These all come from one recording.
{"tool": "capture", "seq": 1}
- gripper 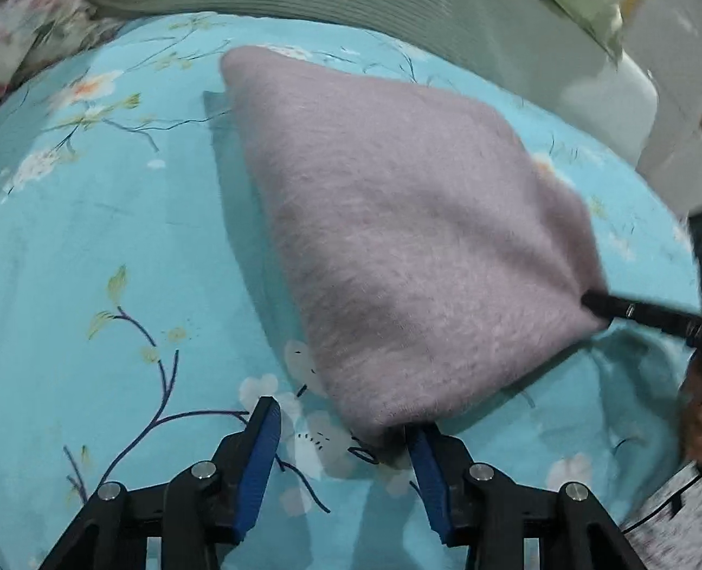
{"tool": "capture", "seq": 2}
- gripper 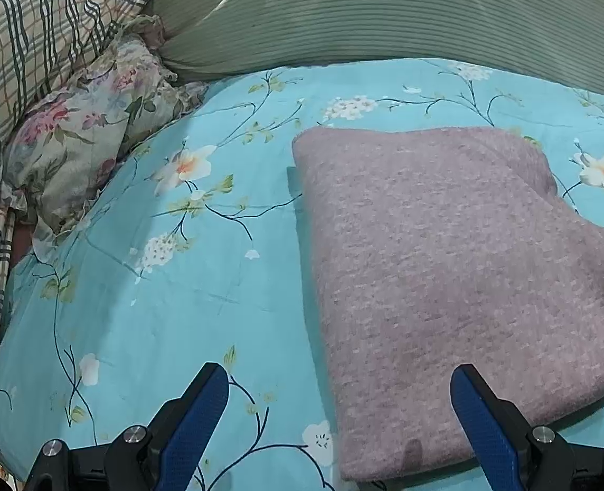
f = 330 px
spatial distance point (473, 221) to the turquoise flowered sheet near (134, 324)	30 cm
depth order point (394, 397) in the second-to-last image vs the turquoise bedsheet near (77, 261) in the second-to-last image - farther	The turquoise bedsheet near (77, 261) in the second-to-last image
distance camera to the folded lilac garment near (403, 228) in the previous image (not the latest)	14 cm
